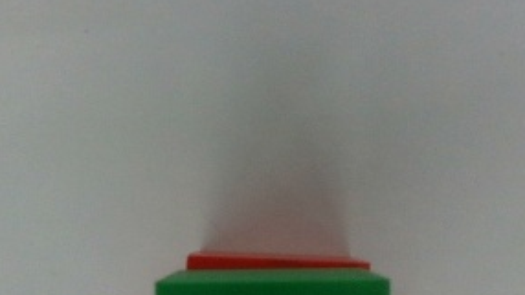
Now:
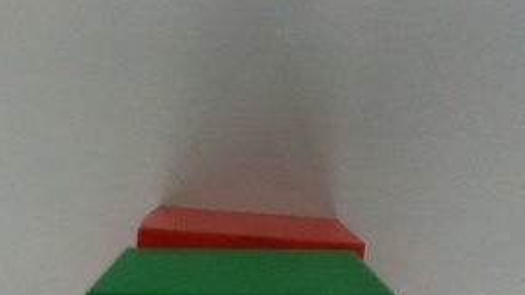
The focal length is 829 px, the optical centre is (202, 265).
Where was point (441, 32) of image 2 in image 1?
[428, 101]
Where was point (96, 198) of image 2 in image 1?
[147, 246]
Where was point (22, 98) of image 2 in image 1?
[86, 165]
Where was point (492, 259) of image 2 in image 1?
[483, 287]
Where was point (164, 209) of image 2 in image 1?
[204, 252]
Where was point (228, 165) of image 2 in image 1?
[256, 215]
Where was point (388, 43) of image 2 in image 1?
[384, 111]
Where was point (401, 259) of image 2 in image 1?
[405, 289]
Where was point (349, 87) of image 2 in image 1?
[354, 147]
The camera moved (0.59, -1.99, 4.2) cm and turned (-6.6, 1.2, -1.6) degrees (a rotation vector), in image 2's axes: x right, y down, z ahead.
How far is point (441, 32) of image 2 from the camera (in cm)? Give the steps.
Match in image 1: (428, 101)
Lens distortion: small
With the camera's turn undone = (428, 101) rotated by (6.6, -1.2, 1.6) degrees = (422, 7)
Disparity in y = 7 - 32 = -25 px
Pixels from centre = 7 - 265 = -258 px
Depth = (focal length × move down - pixels from centre × move ahead) / disparity = (829 × (-1.99) - (-258) × 4.2) / (-25) = (-1649.71 - (-1083.6)) / (-25) = -566.11 / (-25) = 22.6 cm
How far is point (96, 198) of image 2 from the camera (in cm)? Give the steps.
Match in image 1: (147, 246)
Lens distortion: small
With the camera's turn undone = (147, 246) rotated by (6.6, -1.2, 1.6) degrees = (131, 148)
Disparity in y = 148 - 198 = -50 px
Pixels from centre = 148 - 265 = -117 px
Depth = (focal length × move down - pixels from centre × move ahead) / disparity = (829 × (-1.99) - (-117) × 4.2) / (-50) = (-1649.71 - (-491.4)) / (-50) = -1158.31 / (-50) = 23.2 cm
